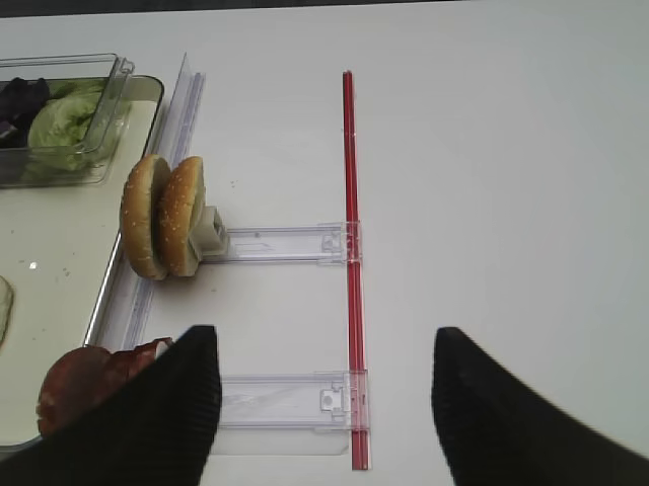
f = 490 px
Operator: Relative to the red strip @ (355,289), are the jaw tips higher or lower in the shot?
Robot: Lower.
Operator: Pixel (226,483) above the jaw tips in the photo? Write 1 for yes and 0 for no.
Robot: 0.
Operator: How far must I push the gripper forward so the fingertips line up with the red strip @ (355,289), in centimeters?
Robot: 24.0 centimeters.
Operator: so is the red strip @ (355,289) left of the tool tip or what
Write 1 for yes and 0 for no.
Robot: 0
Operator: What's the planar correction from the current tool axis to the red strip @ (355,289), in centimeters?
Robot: 2.4 centimeters to the right, 11.1 centimeters down.
